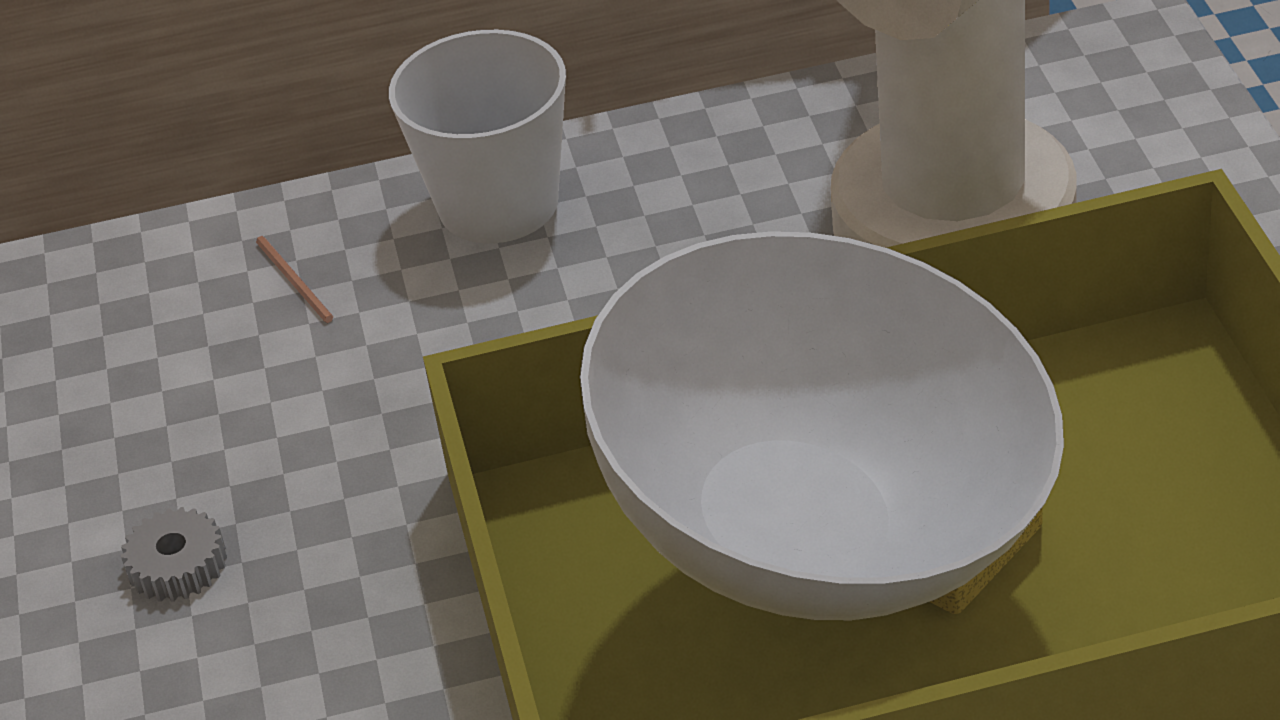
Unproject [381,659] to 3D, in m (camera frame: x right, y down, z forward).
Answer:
(-0.113, 0.131, 1.143)

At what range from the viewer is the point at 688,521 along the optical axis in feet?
3.584

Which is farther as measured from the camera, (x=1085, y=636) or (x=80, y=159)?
(x=80, y=159)

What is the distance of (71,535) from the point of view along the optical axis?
1.218 m

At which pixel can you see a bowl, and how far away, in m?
[818, 423], 1.142 m

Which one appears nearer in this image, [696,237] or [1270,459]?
[1270,459]

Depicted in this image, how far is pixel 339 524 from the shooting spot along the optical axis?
3.957ft

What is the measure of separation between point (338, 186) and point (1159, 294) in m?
0.437

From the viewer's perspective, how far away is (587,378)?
1.050 meters

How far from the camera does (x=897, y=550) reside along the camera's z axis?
1096mm

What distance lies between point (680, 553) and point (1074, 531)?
0.742 ft

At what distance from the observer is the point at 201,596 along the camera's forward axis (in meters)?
1.181

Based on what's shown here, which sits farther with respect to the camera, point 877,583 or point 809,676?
point 809,676

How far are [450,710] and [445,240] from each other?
0.314 m

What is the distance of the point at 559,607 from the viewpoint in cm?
115.1

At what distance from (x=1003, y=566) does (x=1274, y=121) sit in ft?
4.802

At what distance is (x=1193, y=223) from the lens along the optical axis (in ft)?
4.008

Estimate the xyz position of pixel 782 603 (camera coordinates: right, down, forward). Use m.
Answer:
(0.055, 0.094, 1.010)
